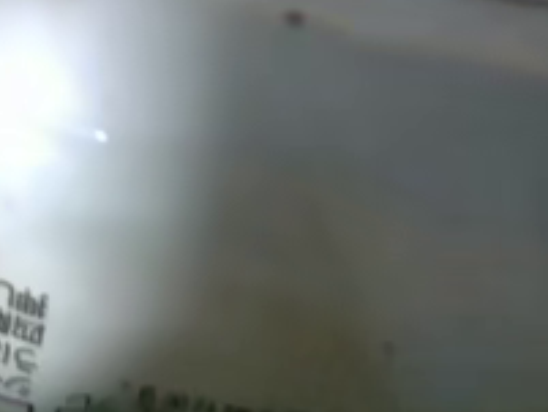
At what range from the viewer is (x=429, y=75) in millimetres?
77

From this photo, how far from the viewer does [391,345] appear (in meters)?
0.082

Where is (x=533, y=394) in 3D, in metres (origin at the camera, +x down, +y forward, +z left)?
(0.018, 0.087, -0.024)

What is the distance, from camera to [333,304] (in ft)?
0.261

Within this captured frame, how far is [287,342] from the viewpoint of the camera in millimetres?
79

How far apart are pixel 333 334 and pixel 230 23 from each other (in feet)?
0.093

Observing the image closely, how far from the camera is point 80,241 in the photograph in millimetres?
71

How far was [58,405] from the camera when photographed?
0.248 feet

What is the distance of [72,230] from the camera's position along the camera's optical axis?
0.231 ft

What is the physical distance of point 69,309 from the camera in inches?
2.84

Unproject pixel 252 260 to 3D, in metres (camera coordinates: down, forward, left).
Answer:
(0.005, 0.076, 0.002)

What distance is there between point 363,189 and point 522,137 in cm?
1.4

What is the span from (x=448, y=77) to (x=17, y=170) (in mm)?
35

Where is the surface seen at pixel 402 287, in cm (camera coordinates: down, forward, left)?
(0.7, 8.1, -1.1)

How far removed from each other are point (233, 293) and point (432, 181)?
19mm

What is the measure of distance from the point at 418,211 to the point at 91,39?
32 mm

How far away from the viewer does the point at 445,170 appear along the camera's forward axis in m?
0.080
